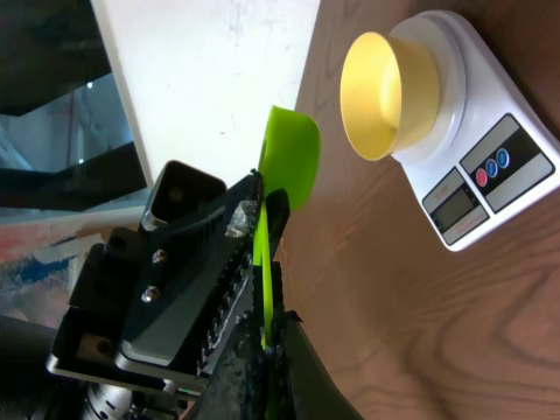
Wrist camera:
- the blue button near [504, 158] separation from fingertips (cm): 29
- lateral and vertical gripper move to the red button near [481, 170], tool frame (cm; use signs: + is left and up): [-19, -3]
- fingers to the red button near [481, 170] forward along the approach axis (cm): 23
